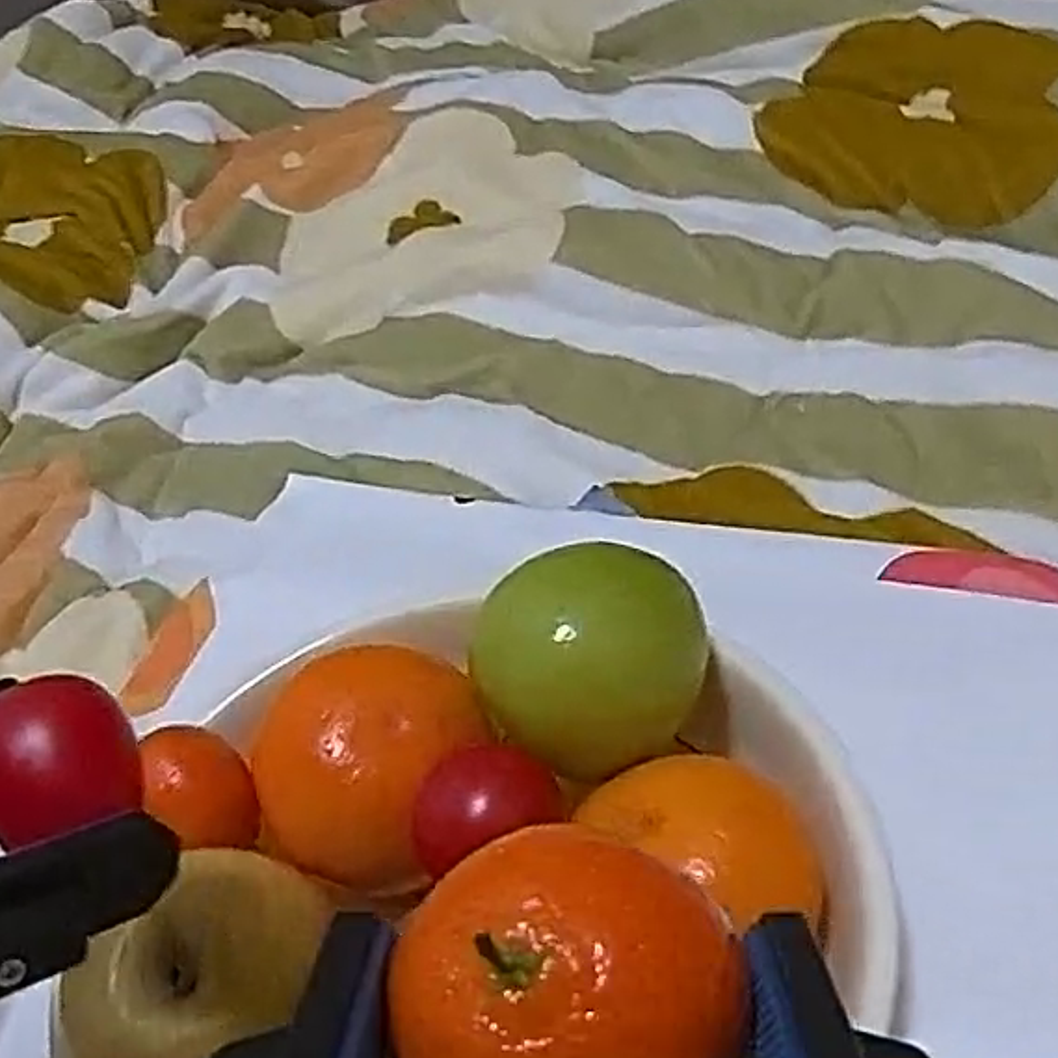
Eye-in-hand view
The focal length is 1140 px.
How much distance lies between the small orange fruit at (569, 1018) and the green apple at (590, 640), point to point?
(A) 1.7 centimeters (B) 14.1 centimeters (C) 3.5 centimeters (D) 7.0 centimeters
B
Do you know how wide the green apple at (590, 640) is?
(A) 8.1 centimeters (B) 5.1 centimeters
B
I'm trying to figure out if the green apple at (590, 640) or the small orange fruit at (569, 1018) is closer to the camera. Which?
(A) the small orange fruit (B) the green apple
A
